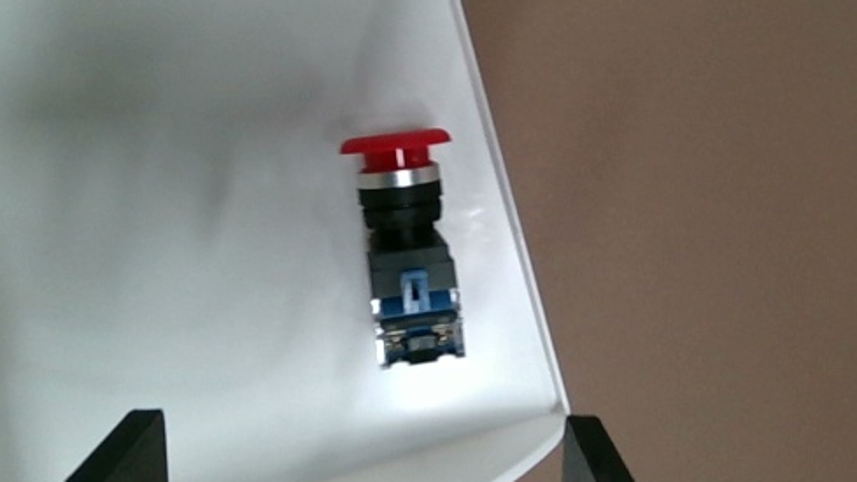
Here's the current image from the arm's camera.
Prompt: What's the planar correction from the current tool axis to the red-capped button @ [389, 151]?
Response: Shift 2 millimetres right and 61 millimetres up.

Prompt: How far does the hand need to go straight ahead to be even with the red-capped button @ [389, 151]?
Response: Estimated 96 millimetres.

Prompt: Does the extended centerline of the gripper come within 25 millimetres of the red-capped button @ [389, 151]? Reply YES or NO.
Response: NO

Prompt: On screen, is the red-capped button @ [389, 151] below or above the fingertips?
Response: In the frame, the red-capped button @ [389, 151] is above the fingertips.

